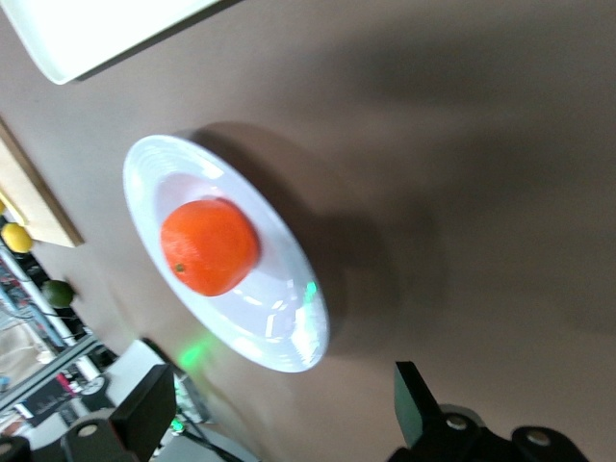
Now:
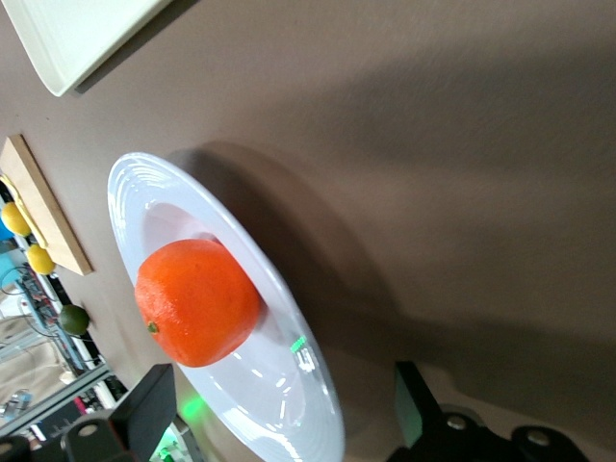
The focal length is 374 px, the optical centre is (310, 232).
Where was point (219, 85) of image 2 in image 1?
[220, 82]
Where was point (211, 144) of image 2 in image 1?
[212, 126]
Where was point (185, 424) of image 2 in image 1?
[183, 372]
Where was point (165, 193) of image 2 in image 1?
[180, 166]
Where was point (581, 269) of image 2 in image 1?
[455, 197]
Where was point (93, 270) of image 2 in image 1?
[84, 242]
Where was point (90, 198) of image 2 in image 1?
[85, 174]
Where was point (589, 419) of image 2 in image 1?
[468, 286]
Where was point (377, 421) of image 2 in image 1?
[348, 321]
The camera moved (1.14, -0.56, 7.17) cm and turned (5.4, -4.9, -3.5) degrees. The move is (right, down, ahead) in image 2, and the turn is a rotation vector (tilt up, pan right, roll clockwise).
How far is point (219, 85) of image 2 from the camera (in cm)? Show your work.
Match in image 1: (220, 82)
Lens distortion: small
Corrected for the turn = (220, 82) rotated by (-5.4, 4.9, 3.5) degrees = (263, 120)
Shift in x = 263 - 219 = 44 px
Pixels from centre = 263 - 310 = -47 px
Depth = (focal length * move right - pixels from centre * move ahead) / shift = (374 * 1.14 - (-47) * 7.17) / 44 = (426.36 - (-336.99)) / 44 = 763.35 / 44 = 17.3 cm
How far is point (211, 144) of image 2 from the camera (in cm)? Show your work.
Match in image 1: (212, 126)
Lens distortion: small
Corrected for the turn = (212, 126) rotated by (-5.4, 4.9, 3.5) degrees = (253, 160)
Shift in x = 253 - 211 = 42 px
Pixels from centre = 253 - 310 = -57 px
Depth = (focal length * move right - pixels from centre * move ahead) / shift = (374 * 1.14 - (-57) * 7.17) / 42 = (426.36 - (-408.69)) / 42 = 835.05 / 42 = 19.9 cm
